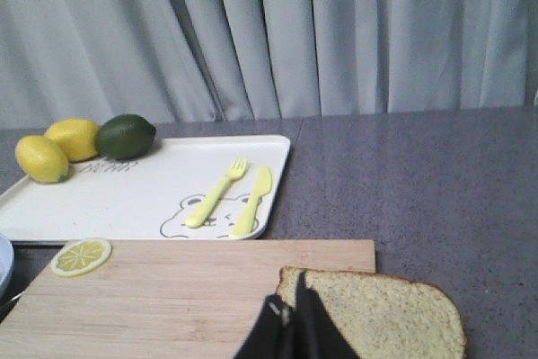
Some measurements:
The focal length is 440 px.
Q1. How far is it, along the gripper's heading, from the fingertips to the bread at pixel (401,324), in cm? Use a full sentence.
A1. Only counting the approach direction, the bread at pixel (401,324) is forward of the fingertip plane by 17.6 cm.

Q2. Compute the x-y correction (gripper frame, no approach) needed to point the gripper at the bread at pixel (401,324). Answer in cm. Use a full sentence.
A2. The sideways and vertical offset from the gripper's axis to the bread at pixel (401,324) is 8.1 cm right and 12.4 cm down.

